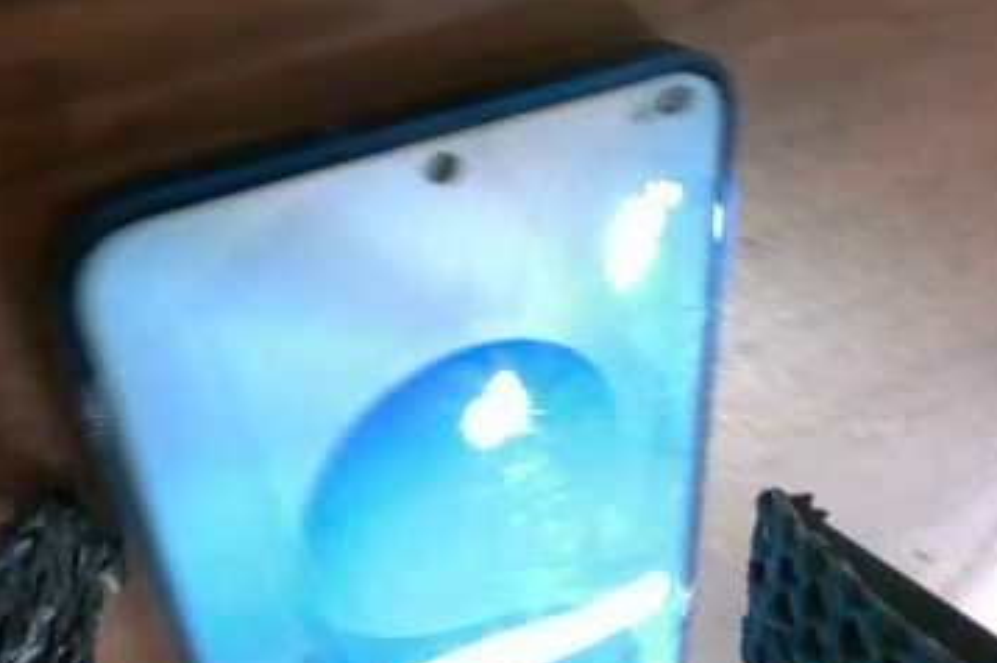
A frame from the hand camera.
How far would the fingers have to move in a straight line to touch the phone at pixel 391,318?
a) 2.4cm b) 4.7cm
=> a
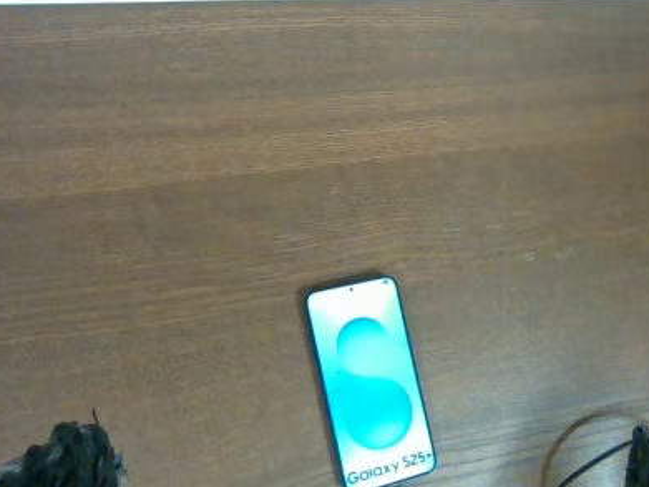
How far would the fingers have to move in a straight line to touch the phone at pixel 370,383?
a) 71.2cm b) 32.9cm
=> b
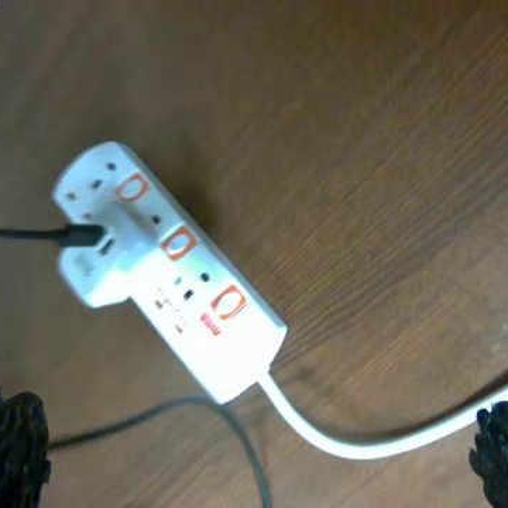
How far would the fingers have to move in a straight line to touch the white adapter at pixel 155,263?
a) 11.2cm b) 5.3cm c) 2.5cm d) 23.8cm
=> d
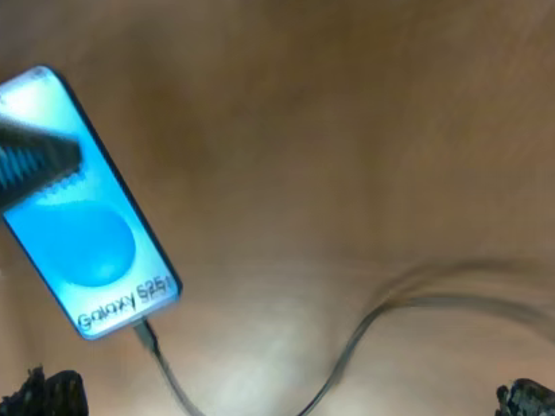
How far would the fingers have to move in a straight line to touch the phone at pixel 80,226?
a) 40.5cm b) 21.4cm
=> b
